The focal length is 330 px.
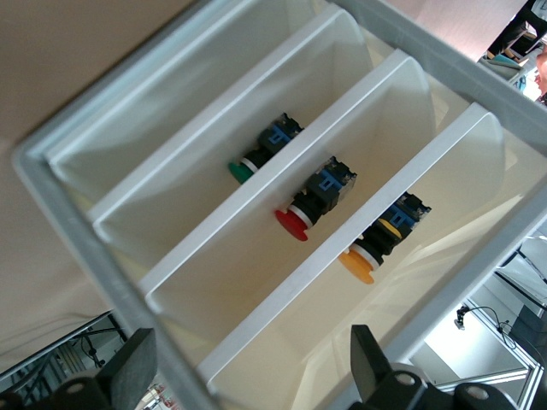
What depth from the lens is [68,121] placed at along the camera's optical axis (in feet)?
0.836

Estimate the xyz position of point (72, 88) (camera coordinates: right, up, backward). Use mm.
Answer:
(-157, 92, -252)

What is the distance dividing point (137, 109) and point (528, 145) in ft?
0.979

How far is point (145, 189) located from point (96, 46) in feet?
0.363

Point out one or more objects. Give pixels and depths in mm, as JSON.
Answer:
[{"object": "button", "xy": [376, 248], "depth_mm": 266}]

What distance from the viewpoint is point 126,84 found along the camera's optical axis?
10.28 inches

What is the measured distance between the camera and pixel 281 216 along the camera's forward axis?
28.2 centimetres

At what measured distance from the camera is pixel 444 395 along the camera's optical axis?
4.04 inches

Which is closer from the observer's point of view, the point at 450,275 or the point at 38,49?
the point at 450,275

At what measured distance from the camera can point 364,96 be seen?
0.236m

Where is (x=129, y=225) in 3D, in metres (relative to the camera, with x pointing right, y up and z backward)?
(-0.115, -0.013, -0.258)

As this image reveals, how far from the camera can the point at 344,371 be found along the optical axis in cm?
21.3

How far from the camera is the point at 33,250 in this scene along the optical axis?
352 millimetres

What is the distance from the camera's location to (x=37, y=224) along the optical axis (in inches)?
12.95

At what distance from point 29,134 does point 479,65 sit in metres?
0.338

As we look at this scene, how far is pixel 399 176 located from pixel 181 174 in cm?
16.3

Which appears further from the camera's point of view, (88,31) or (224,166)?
(224,166)
